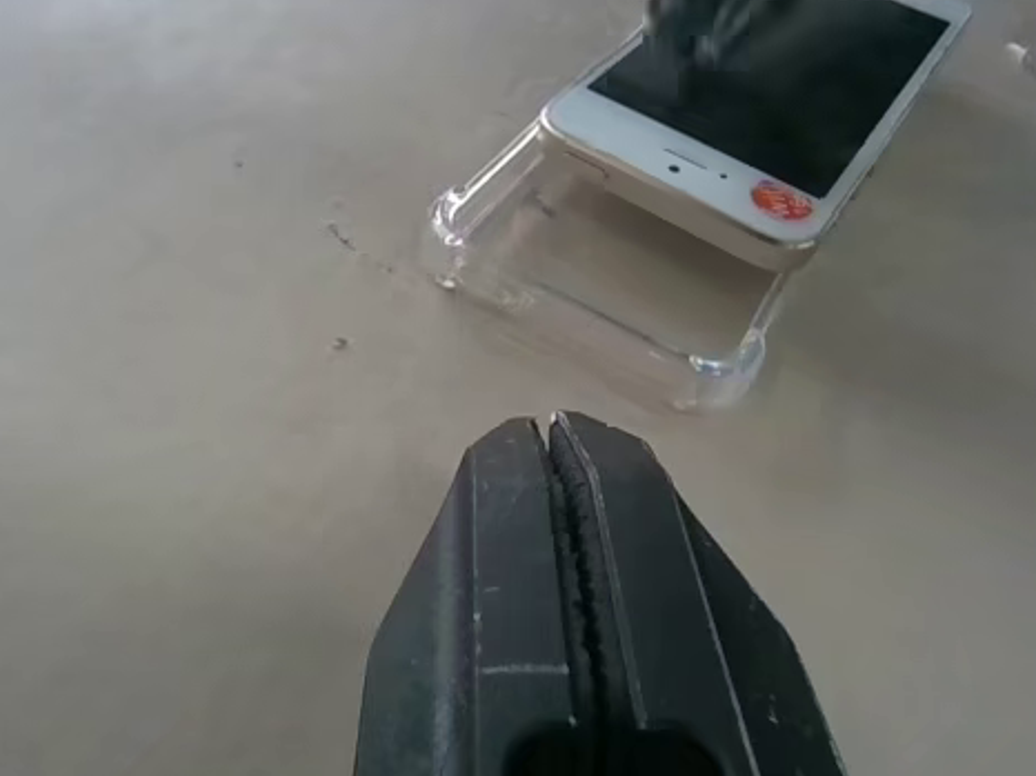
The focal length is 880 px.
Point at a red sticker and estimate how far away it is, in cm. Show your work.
Location: (779, 201)
Edge pixels: (752, 189), (808, 217)
Size in the image = sqrt((808 - 752)^2 + (217 - 189)^2) = 63 px
Physical size ≈ 1.1 cm
Distance = focal length * physical size / size in the image = 880 * 1.1 / 63 = 15.4 cm
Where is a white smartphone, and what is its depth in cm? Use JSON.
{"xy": [748, 156], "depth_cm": 16.4}
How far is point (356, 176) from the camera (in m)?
0.17
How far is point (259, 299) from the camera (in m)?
0.15
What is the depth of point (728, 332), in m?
0.16
